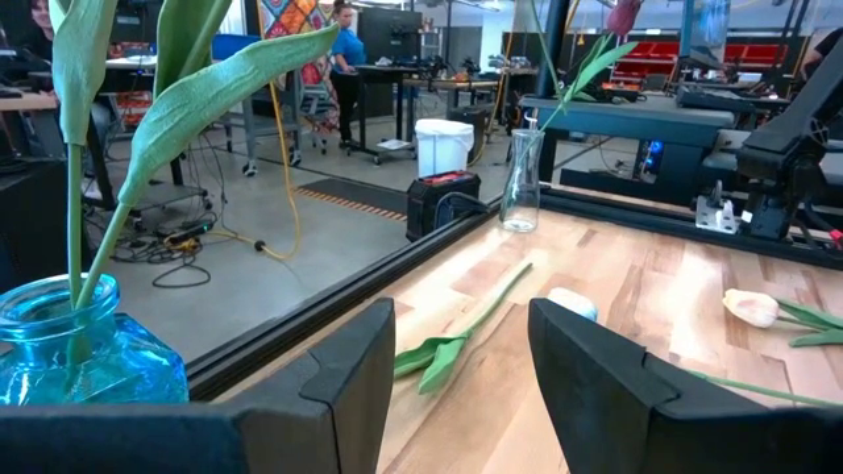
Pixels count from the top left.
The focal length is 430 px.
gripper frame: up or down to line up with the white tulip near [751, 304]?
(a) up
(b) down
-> b
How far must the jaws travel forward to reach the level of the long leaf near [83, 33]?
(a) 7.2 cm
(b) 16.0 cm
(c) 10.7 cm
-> c
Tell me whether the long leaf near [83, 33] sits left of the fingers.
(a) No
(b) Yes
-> b
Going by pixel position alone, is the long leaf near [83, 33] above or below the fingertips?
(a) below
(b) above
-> b
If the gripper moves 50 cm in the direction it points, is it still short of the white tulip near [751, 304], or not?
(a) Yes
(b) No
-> b
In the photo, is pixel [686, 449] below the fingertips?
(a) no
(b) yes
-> b
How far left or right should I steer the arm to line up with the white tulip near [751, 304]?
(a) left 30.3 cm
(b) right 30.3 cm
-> b
